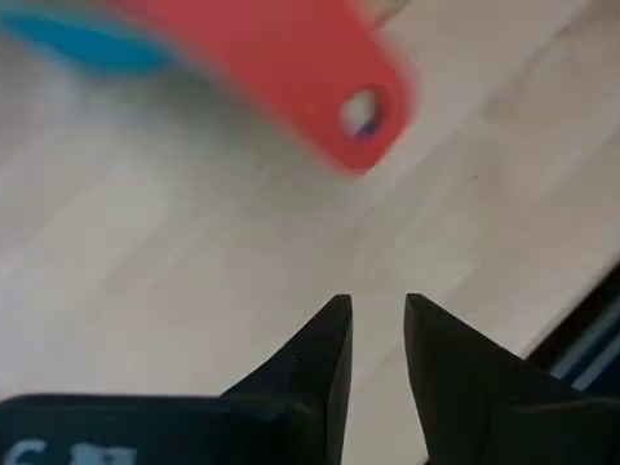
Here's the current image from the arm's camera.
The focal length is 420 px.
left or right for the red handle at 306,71 Left.
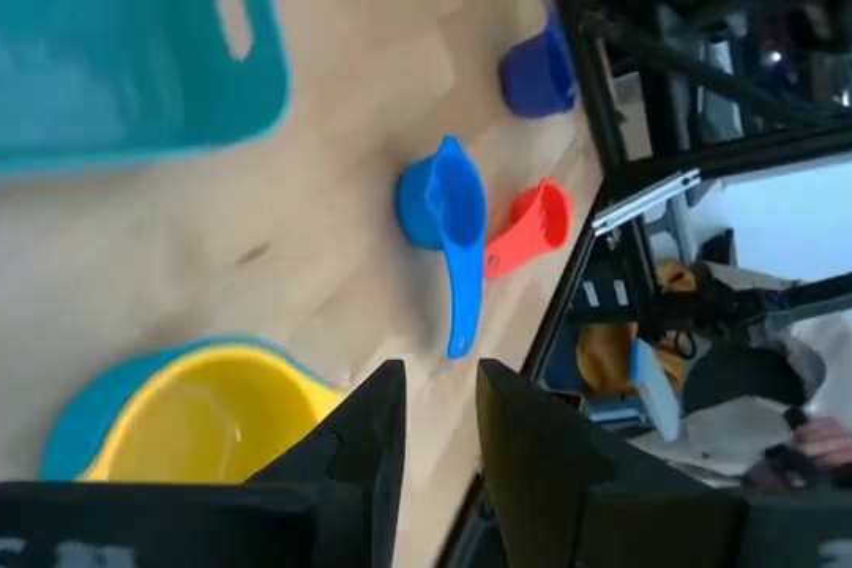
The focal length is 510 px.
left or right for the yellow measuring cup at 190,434 Left.
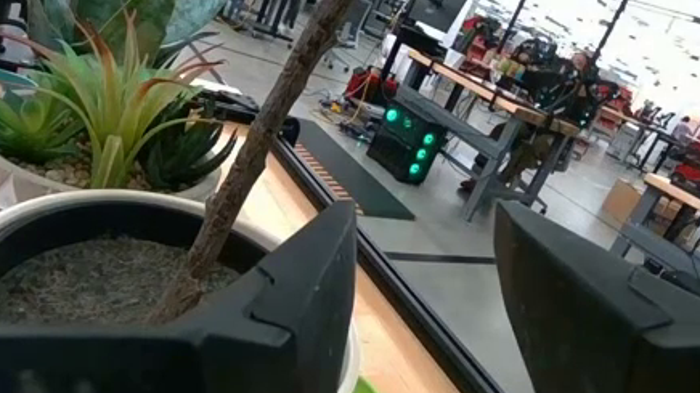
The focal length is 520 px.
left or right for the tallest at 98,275 Left.
